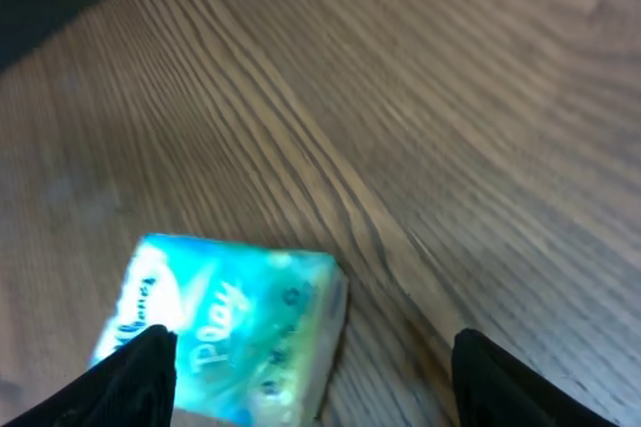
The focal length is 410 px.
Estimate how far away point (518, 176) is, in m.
0.14
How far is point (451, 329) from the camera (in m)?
0.13
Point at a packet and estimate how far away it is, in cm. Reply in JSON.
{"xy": [227, 326], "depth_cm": 12.2}
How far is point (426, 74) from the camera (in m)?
0.17
